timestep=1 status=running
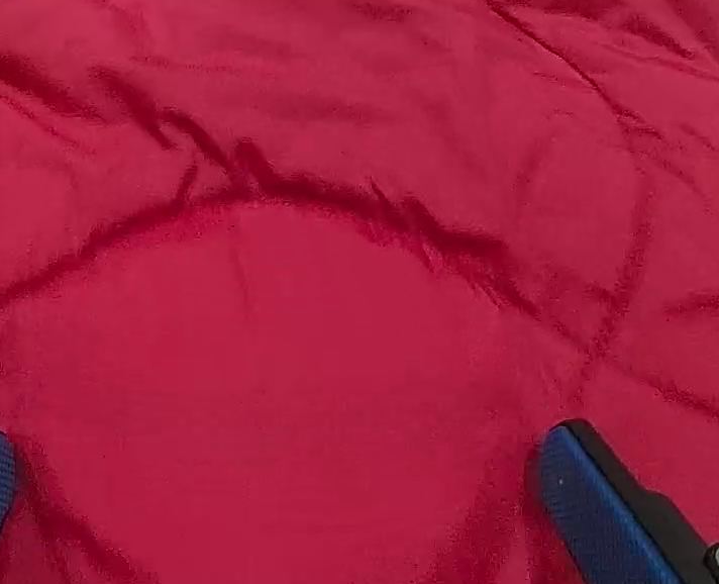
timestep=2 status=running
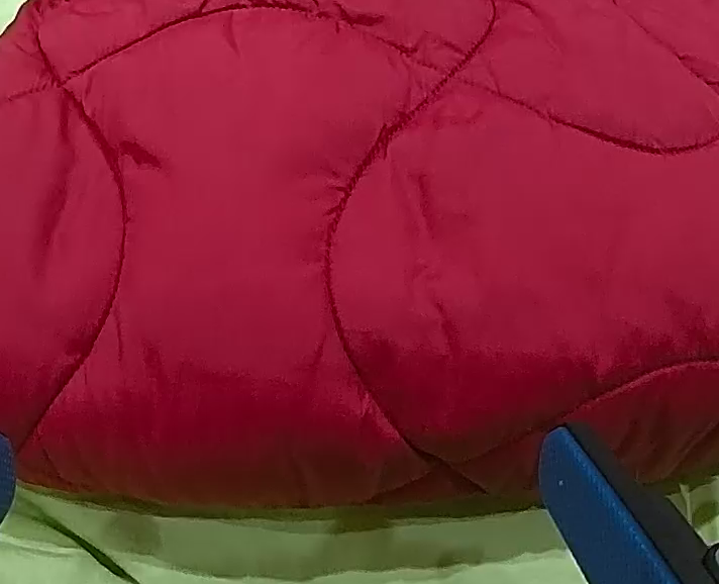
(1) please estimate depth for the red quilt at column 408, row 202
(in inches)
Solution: about 6.9 inches
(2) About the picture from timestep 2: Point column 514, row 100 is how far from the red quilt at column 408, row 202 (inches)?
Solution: about 2.3 inches
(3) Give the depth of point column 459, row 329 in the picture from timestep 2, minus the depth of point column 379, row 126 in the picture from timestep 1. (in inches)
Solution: 1.4 inches
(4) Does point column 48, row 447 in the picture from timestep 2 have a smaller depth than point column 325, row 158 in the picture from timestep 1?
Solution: no
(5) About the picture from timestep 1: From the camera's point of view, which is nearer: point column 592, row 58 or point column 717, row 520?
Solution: point column 717, row 520
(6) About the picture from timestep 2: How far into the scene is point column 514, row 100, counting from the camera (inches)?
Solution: about 7.7 inches
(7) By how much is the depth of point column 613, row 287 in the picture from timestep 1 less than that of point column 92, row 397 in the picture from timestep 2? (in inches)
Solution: 1.3 inches
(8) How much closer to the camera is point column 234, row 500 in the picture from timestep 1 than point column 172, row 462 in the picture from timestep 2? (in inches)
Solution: 2.7 inches
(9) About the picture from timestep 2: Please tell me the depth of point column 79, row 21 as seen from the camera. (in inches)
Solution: about 8.4 inches
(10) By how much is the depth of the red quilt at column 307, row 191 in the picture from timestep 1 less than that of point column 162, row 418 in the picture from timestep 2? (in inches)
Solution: 1.6 inches
